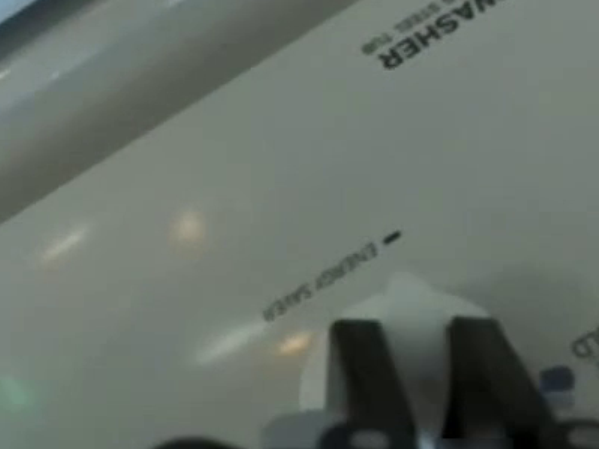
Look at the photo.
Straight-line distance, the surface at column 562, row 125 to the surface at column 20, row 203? 12.3 centimetres
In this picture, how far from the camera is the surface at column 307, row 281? 20.6 centimetres
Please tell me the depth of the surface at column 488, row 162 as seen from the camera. 21.0 centimetres
